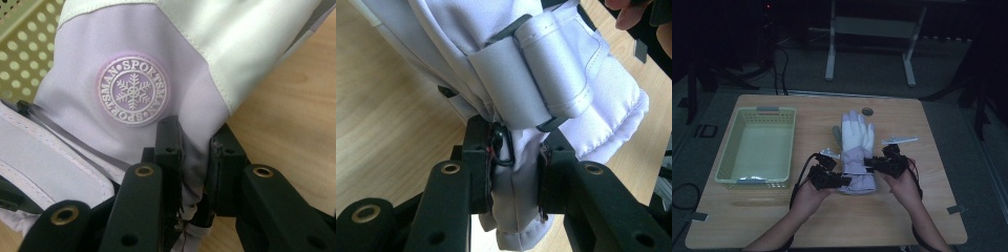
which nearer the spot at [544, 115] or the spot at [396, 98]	The spot at [544, 115].
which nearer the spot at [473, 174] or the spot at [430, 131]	The spot at [473, 174].
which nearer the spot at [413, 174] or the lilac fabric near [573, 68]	The lilac fabric near [573, 68].
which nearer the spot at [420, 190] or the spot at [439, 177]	The spot at [439, 177].
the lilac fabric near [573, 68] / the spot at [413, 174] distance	0.128 m.
